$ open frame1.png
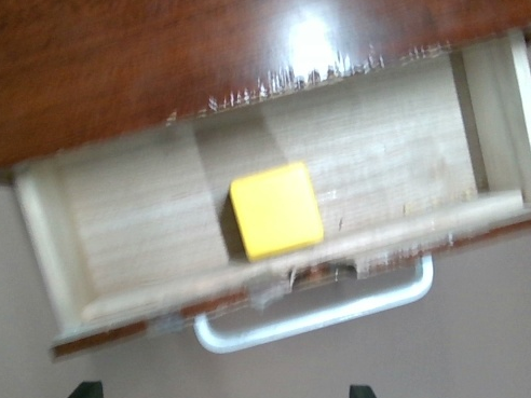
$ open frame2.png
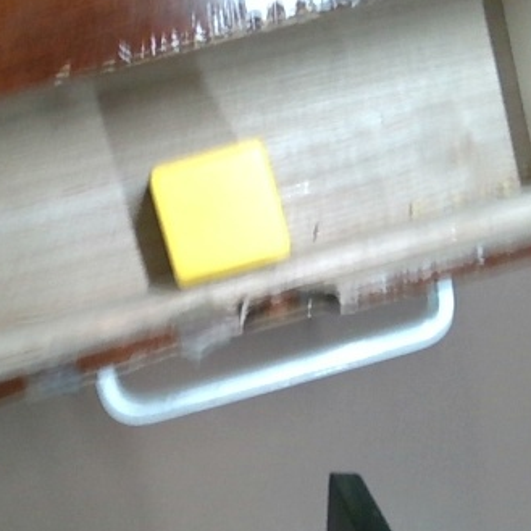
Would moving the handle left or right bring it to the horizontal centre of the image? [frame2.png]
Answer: Left
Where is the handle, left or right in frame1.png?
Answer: Right
